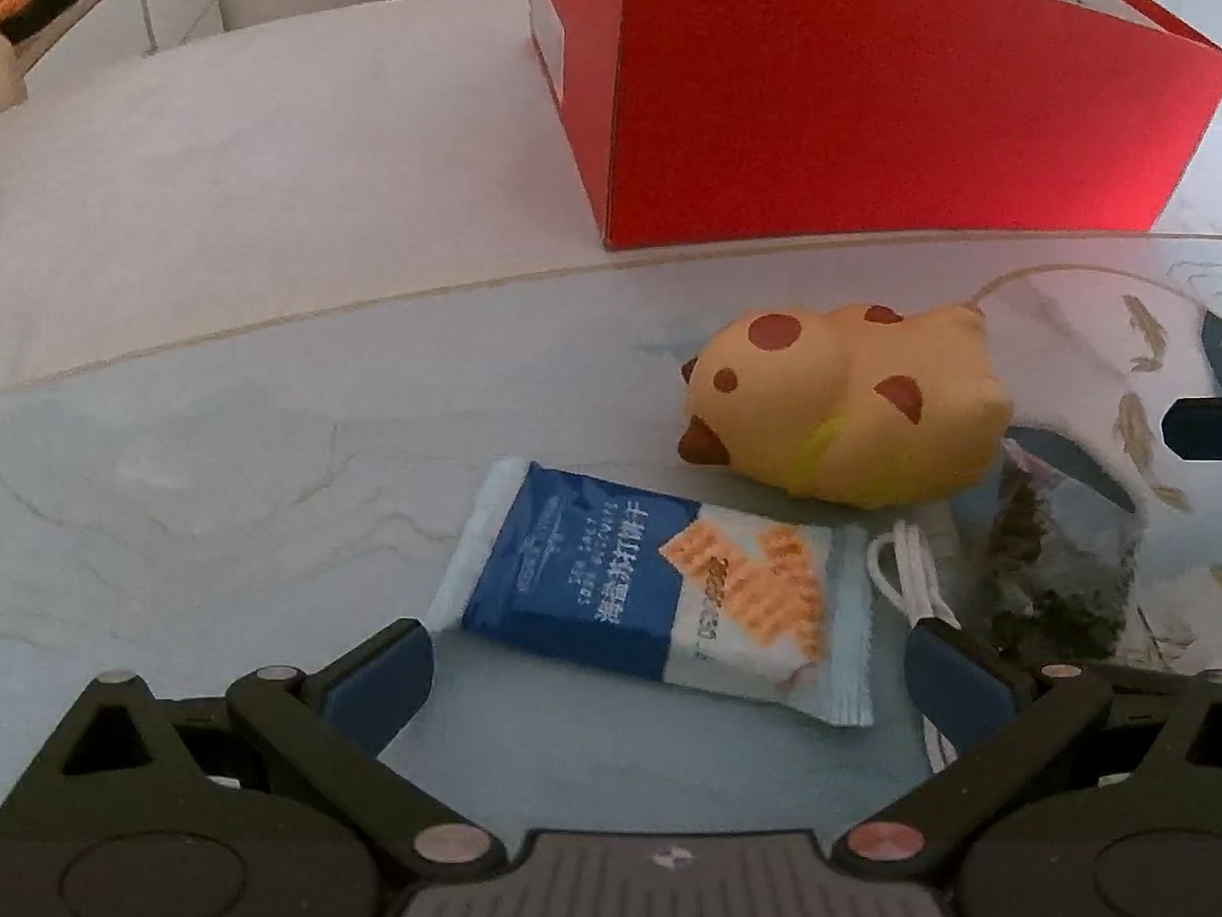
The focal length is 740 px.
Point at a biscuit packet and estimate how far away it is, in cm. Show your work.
Location: (576, 568)
Opposite edges: (461, 538), (870, 632)
Span in pixels = √((870 − 461)² + (632 − 538)²) = 420 px
Actual span ≈ 9.6 cm
Distance from the camera = focal length × actual span ÷ span in pixels = 740 × 9.6 ÷ 420 = 16.9 cm
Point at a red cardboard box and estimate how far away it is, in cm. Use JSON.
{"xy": [773, 48], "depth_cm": 18.9}
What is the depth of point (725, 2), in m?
0.17
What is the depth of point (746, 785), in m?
0.14
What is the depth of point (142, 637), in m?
0.14
